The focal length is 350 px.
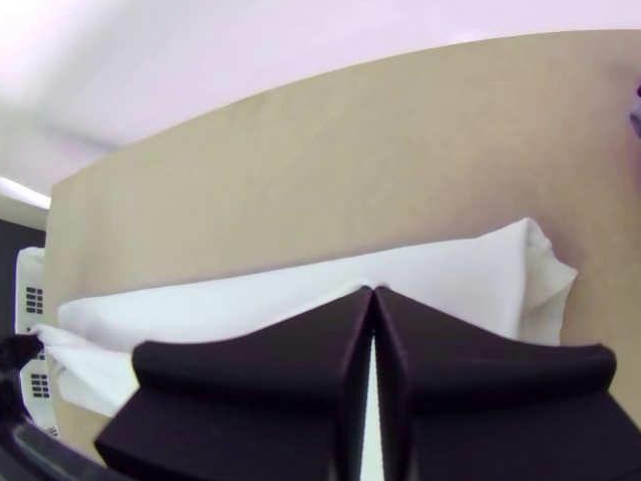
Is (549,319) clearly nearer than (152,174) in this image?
Yes

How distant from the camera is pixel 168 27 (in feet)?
0.940

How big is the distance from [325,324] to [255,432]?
35 millimetres

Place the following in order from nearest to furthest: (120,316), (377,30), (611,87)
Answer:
(611,87), (377,30), (120,316)

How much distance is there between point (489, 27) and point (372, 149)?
169mm

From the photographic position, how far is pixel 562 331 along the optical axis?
0.153m

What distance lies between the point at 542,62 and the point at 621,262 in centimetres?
14.1

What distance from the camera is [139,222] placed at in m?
0.353

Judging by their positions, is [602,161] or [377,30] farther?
[377,30]

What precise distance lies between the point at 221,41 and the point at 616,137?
0.368 metres

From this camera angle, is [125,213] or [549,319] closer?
[549,319]

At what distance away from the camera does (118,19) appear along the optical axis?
0.855 feet

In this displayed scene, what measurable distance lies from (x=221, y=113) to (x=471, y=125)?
9.03 inches

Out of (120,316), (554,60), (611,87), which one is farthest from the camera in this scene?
(120,316)

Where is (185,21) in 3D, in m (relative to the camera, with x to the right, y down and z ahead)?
(-0.147, -0.213, 0.280)

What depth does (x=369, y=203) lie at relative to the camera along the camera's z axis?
8.76 inches

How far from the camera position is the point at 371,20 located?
281 mm

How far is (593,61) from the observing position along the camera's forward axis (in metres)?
0.154

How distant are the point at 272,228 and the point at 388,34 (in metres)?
0.220

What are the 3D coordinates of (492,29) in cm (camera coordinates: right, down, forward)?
(14.8, -18.8, 23.8)

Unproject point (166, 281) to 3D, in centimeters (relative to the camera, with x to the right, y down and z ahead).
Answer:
(-15.1, 4.2, 31.4)

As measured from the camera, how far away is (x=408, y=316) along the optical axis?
7.2 cm

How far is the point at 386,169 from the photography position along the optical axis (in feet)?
0.720
